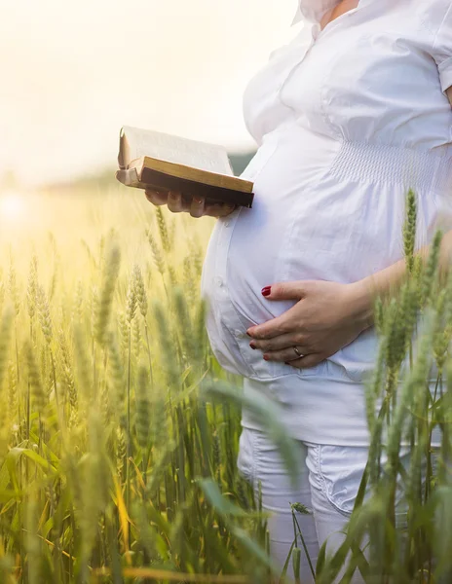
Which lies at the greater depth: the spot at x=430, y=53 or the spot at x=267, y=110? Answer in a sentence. Seen from the camera, of the spot at x=430, y=53 and the spot at x=267, y=110 the further one is the spot at x=267, y=110.
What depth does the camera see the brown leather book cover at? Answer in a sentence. The depth at the brown leather book cover is 122 cm.
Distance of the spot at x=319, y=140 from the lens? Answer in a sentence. The image puts the spot at x=319, y=140 at a depth of 130 cm.
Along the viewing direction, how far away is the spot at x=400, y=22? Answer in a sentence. From the viewpoint of this photo, the spot at x=400, y=22 is 126 cm away.
